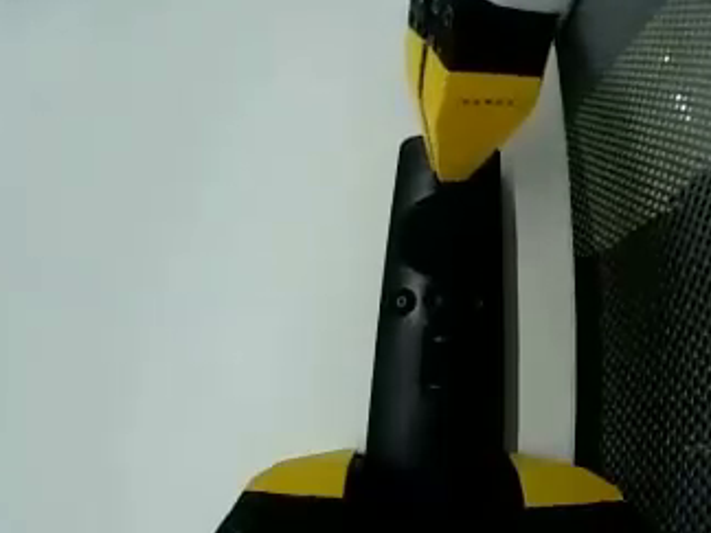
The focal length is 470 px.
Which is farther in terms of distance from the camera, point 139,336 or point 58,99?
point 58,99

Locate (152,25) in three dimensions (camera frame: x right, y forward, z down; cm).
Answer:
(-15.2, 27.5, -16.4)

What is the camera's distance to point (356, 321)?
0.507 feet

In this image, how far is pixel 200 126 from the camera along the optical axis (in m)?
0.212

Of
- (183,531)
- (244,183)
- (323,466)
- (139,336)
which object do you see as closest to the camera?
(323,466)

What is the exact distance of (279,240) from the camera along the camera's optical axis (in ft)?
0.571

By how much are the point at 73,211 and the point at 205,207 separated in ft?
0.269

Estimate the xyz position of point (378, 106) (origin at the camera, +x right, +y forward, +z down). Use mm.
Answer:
(9, 197, -71)

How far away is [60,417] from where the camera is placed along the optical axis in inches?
6.08

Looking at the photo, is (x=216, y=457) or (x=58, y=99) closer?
(x=216, y=457)

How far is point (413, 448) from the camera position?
4.40 inches

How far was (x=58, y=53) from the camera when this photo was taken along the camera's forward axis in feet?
0.954

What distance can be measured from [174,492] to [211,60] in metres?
0.217

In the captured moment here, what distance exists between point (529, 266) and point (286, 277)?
0.086 m

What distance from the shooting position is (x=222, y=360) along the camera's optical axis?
0.510ft

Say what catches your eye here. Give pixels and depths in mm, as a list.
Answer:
- black remote control [437, 363]: 122 mm

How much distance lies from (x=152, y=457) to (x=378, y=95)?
176mm

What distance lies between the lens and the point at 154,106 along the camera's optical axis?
0.746ft
